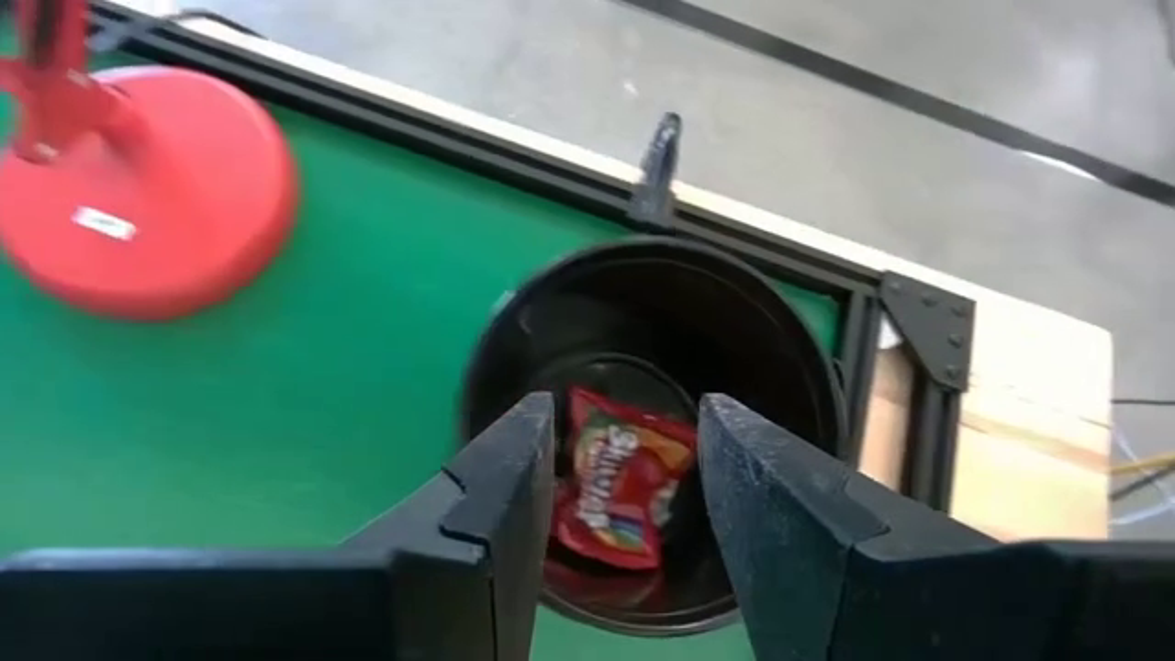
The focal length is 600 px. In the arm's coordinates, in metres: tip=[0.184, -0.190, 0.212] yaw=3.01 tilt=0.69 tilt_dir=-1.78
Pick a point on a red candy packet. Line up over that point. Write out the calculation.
Red candy packet: at (615, 487)
Where the gripper would land: (582, 491)
Offset right in the picture ~ 0.017 m
Offset up in the picture ~ 0.002 m
Picture right, in the arm's axes = (cos(yaw), sin(yaw)) = (cos(3.01), sin(3.01)) = (-0.991, 0.131)
Picture up, in the arm's axes = (-sin(yaw), cos(yaw)) = (-0.131, -0.991)
Move = offset right * picture right + offset up * picture up = 0.017 * (-0.991, 0.131) + 0.002 * (-0.131, -0.991) = (-0.017, 0.000) m
Target = tip + move = (0.184, -0.190) + (-0.017, 0.000) = (0.167, -0.190) m
Length of the move = sqrt((-0.017)**2 + 0.000**2) = 0.017 m
Lined up before moving (within 0.02 m)? 0.017 < 0.02, so yes
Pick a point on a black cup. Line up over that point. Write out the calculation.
Black cup: at (643, 313)
Where the gripper would land: (582, 491)
Offset right in the picture ~ 0.029 m
Offset up in the picture ~ 0.086 m
Picture right, in the arm's axes = (cos(yaw), sin(yaw)) = (cos(3.01), sin(3.01)) = (-0.991, 0.131)
Picture up, in the arm's axes = (-sin(yaw), cos(yaw)) = (-0.131, -0.991)
Move = offset right * picture right + offset up * picture up = 0.029 * (-0.991, 0.131) + 0.086 * (-0.131, -0.991) = (-0.040, -0.081) m
Target = tip + move = (0.184, -0.190) + (-0.040, -0.081) = (0.144, -0.271) m
Length of the move = sqrt((-0.040)**2 + (-0.081)**2) = 0.090 m
Lined up before moving (within 0.02 m)? 0.090 >= 0.02, so no
